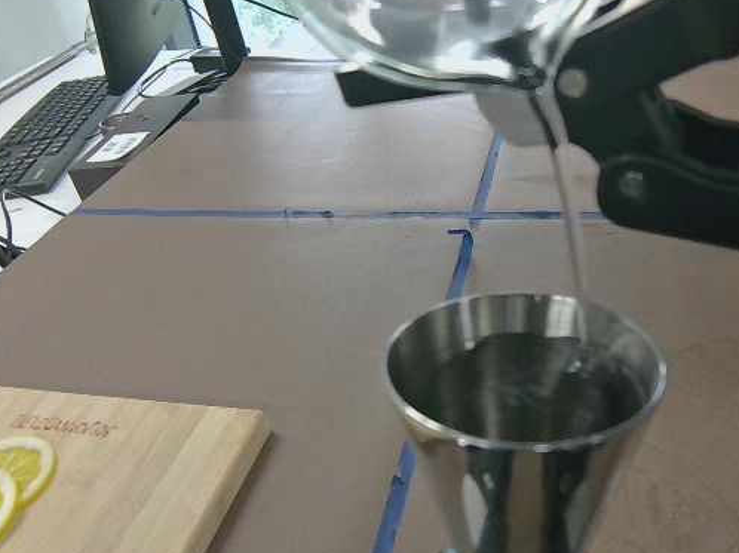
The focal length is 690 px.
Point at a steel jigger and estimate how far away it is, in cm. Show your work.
Position in the image: (512, 482)
Endpoints: (408, 432), (641, 432)
Size in pixels = 641 - 408 = 233 px
Actual size: about 4.8 cm
Depth = focal length * actual size / size in pixels = 690 * 4.8 / 233 = 14.2 cm
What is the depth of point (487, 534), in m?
0.145
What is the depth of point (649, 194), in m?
0.116
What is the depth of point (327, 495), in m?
0.367
